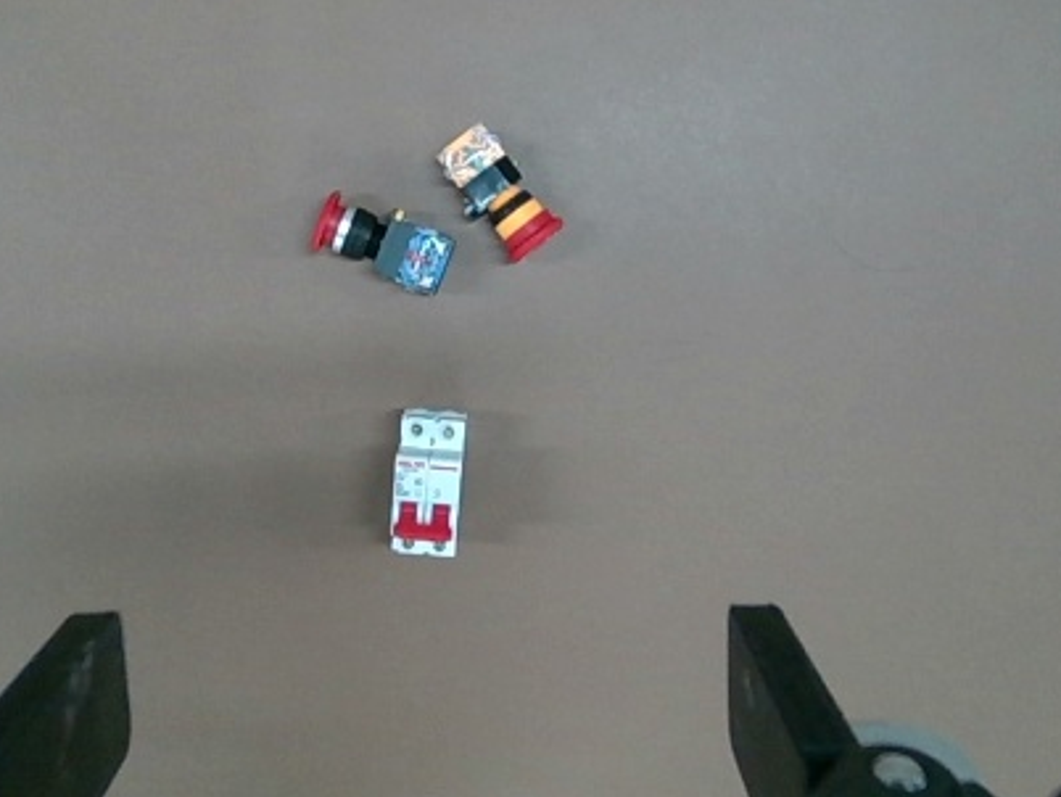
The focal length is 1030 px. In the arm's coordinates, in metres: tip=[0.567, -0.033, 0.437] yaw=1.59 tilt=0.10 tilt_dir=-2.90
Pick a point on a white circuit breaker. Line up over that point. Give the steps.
White circuit breaker: at (426, 484)
Spot straight below the gripper: (486, 342)
Error right in the image ≈ -0.031 m
Error up in the image ≈ -0.068 m
Image right, in the arm's axes = (cos(yaw), sin(yaw)) = (cos(1.59), sin(1.59)) = (-0.019, 1.000)
Image up, in the arm's axes = (-sin(yaw), cos(yaw)) = (-1.000, -0.019)
Move = error right × image right + error up × image up = -0.031 × (-0.019, 1.000) + (-0.068) × (-1.000, -0.019) = (0.069, -0.030) m
Target = tip + move = (0.567, -0.033) + (0.069, -0.030) = (0.636, -0.063) m
Distance to move = √(0.069² + (-0.030)²) = 0.075 m
Lined up before moving (within 0.02 m)? 0.075 ≥ 0.02, so no
